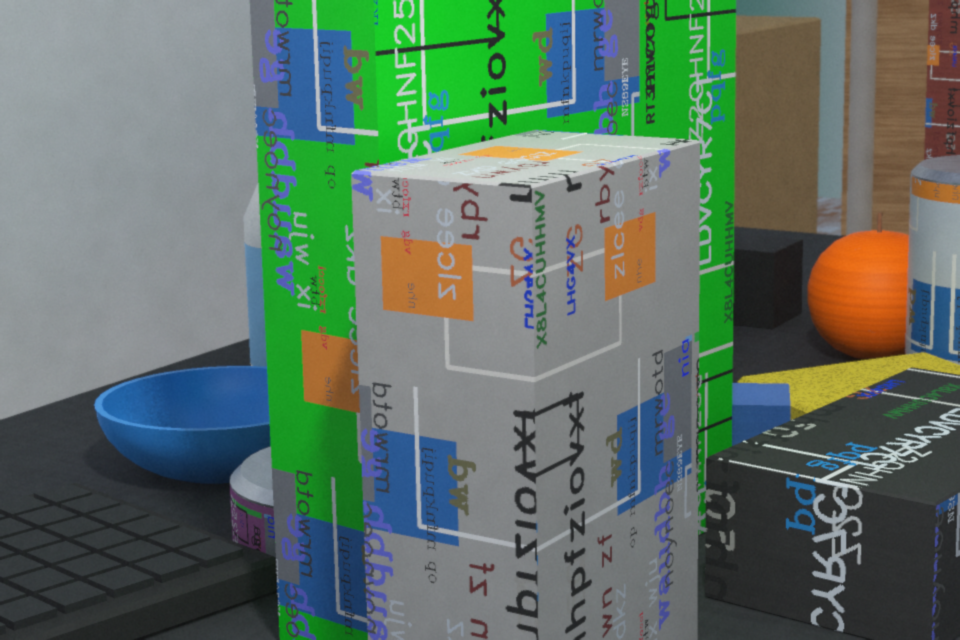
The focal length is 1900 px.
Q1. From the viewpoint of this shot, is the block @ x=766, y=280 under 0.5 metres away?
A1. no

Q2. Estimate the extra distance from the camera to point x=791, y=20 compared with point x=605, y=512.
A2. 2.458 metres

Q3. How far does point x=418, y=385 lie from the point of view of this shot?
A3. 0.525 metres

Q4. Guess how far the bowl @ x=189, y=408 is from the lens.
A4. 0.853 metres

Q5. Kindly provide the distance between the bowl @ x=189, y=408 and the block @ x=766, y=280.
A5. 0.350 metres

